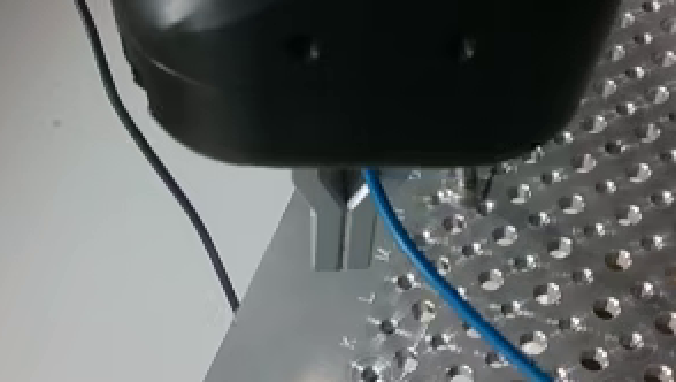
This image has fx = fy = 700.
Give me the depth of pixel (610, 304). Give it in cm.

Around 25.8 centimetres.

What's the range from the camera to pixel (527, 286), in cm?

Depth: 26.5 centimetres.

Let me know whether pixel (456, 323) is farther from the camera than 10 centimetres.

yes

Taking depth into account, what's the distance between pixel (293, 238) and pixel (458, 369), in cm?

It's about 8.8 centimetres.

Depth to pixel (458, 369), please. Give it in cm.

About 25.3 centimetres from the camera.

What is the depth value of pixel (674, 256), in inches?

Around 10.2 inches.

